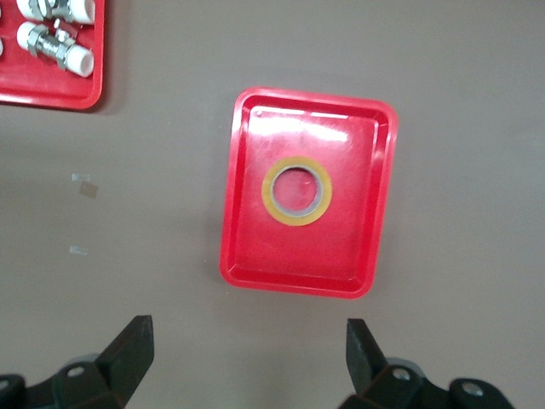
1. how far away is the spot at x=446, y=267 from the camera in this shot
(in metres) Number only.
0.584
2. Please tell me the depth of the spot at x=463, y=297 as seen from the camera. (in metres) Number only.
0.591
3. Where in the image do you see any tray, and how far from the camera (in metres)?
x=297, y=260, 0.582 m
